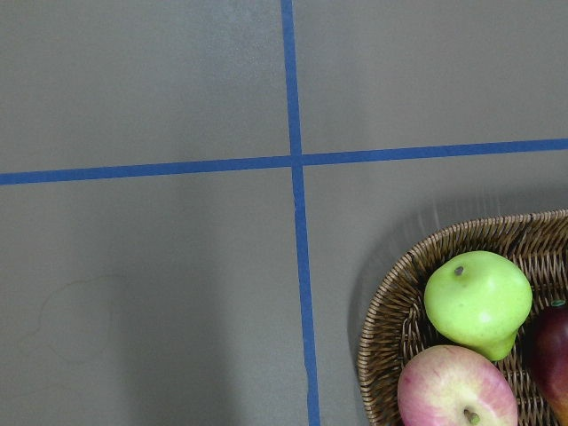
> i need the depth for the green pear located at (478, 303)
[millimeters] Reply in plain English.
From where the picture was taken, the green pear located at (478, 303) is about 296mm away.
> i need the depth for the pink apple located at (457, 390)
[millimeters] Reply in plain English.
From where the picture was taken, the pink apple located at (457, 390) is about 281mm away.
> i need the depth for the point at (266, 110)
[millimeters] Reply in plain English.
From where the picture was taken, the point at (266, 110) is about 366mm away.
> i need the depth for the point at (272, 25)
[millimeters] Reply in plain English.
From where the picture was taken, the point at (272, 25) is about 369mm away.
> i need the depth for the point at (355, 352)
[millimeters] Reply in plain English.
From where the picture was taken, the point at (355, 352) is about 359mm away.
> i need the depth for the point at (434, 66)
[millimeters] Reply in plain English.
From where the picture was taken, the point at (434, 66) is about 373mm away.
